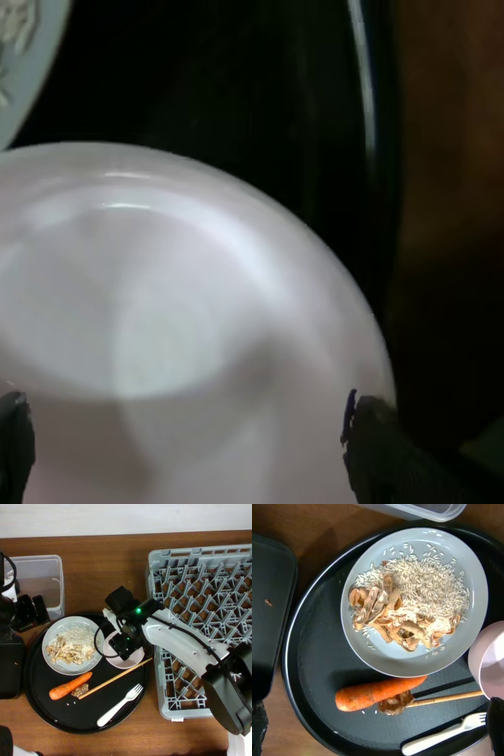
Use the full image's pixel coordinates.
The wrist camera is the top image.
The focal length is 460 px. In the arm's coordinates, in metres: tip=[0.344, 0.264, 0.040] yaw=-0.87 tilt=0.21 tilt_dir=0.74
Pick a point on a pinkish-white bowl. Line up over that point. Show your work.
Pinkish-white bowl: at (98, 322)
Where the gripper would land: (191, 342)
Gap right in the picture ~ -0.027 m
Gap up in the picture ~ 0.006 m
Picture right, in the arm's axes = (cos(yaw), sin(yaw)) = (cos(-0.87), sin(-0.87)) = (0.645, -0.764)
Picture up, in the arm's axes = (-sin(yaw), cos(yaw)) = (0.764, 0.645)
Move = gap right * picture right + gap up * picture up = -0.027 * (0.645, -0.764) + 0.006 * (0.764, 0.645) = (-0.013, 0.024) m
Target = tip + move = (0.344, 0.264) + (-0.013, 0.024) = (0.331, 0.288) m
Distance to move = sqrt((-0.013)**2 + 0.024**2) = 0.027 m
Lined up to begin with (within 0.02 m)? 0.027 >= 0.02, so no
